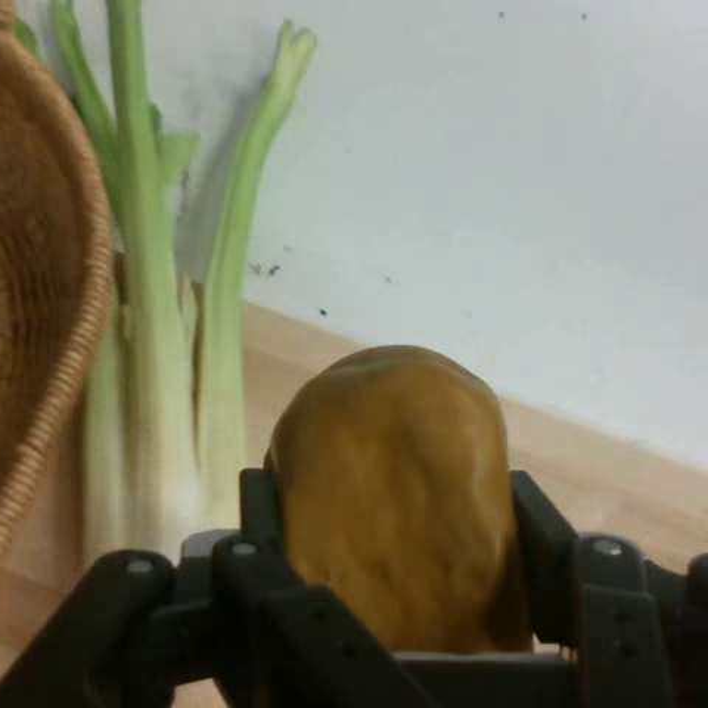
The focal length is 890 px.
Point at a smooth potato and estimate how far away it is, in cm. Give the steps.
Position in the image: (397, 494)
Opposite edges: (283, 519), (511, 491)
Size in pixels = √((511 - 283)² + (519 - 491)²) = 230 px
True size ≈ 4.0 cm
Depth = focal length · true size / size in pixels = 890 · 4.0 / 230 = 15.5 cm
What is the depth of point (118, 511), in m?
0.31
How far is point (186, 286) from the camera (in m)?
0.36
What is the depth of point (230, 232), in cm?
38.7
